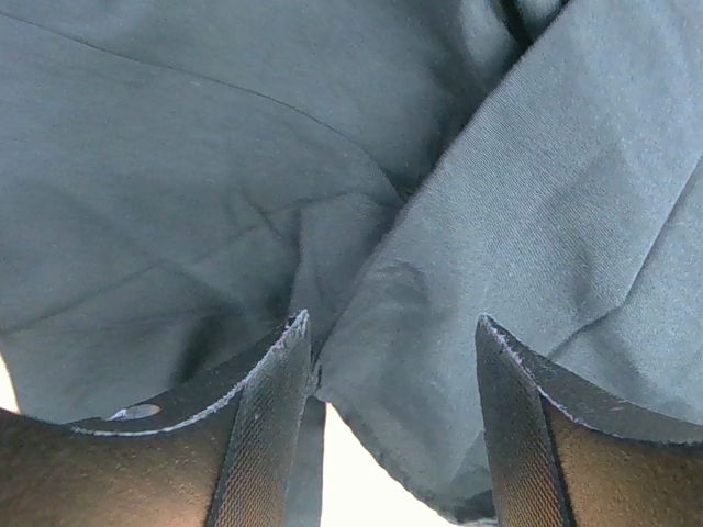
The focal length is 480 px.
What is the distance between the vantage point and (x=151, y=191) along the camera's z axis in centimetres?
17.8

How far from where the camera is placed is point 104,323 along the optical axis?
193 millimetres

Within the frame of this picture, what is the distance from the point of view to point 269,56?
17.5 cm

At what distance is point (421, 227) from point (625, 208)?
0.072m

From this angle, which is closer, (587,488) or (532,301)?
(587,488)

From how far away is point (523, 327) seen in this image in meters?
0.172

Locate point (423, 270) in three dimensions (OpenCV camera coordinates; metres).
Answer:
(0.024, 0.002, 0.157)

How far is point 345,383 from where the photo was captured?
0.182 metres

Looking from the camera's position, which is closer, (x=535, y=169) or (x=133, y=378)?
(x=535, y=169)

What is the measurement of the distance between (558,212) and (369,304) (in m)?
0.072

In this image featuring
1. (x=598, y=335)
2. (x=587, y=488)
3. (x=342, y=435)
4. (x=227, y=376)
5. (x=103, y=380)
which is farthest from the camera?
(x=342, y=435)

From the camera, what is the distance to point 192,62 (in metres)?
0.169

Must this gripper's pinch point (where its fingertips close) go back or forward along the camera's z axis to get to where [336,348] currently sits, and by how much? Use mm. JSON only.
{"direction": "forward", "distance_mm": 24}

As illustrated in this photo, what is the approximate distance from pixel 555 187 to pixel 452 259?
0.139 ft

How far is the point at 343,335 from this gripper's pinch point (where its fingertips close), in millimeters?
27

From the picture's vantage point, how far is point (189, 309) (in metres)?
0.195

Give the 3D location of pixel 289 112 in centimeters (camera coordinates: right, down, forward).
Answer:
(-2.3, -5.7, 18.2)

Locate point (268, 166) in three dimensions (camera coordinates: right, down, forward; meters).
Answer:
(-0.031, -0.037, 0.186)

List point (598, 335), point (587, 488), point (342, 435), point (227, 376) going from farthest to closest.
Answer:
point (342, 435), point (598, 335), point (227, 376), point (587, 488)

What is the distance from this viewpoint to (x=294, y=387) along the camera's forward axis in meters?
0.124

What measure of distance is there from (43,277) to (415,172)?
14.6 centimetres

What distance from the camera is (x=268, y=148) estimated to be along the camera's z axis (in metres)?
0.184

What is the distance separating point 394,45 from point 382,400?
13.7 cm

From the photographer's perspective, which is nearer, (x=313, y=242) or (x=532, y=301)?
(x=532, y=301)

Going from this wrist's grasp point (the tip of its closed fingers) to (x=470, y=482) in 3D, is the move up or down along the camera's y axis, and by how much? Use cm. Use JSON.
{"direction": "down", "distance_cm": 8.0}

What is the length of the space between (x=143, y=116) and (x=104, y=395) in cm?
11.3

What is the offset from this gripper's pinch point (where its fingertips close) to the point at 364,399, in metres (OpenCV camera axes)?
(-0.008, 0.034, 0.038)
